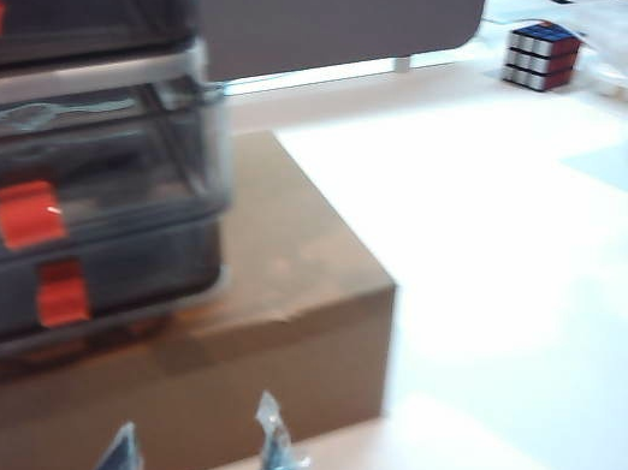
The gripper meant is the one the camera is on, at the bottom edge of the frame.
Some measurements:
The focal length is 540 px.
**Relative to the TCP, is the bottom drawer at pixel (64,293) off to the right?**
Nope.

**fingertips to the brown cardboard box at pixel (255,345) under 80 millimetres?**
Nope.

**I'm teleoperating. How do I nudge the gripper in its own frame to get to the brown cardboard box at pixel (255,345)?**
Right 9 millimetres, down 81 millimetres and forward 125 millimetres.

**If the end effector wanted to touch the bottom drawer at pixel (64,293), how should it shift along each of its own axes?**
Left 61 millimetres, down 37 millimetres and forward 101 millimetres.

